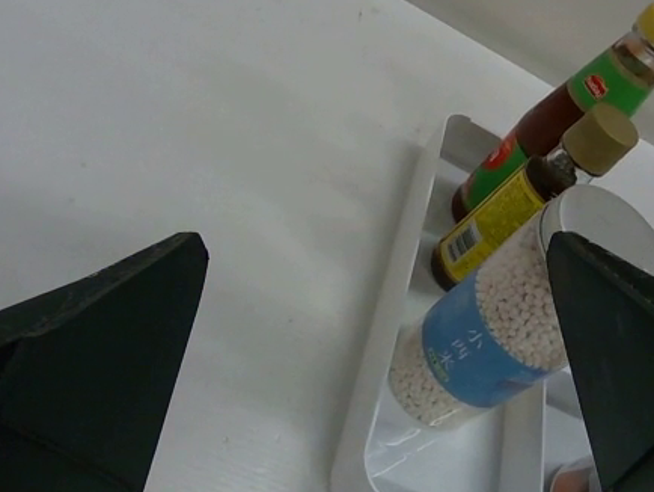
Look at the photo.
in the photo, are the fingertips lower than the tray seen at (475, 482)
No.
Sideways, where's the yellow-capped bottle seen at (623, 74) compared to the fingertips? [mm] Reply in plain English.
The arm's lateral step to align the jaws with the yellow-capped bottle seen at (623, 74) is 128 mm right.
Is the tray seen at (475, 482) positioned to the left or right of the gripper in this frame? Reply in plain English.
To bring the tool in line with the tray seen at (475, 482), nudge it right.
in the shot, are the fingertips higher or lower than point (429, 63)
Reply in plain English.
In the shot, the fingertips appear lower than point (429, 63).
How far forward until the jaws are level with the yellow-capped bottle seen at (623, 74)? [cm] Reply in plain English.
The approach-axis offset between the TCP and the yellow-capped bottle seen at (623, 74) is 16.0 cm.
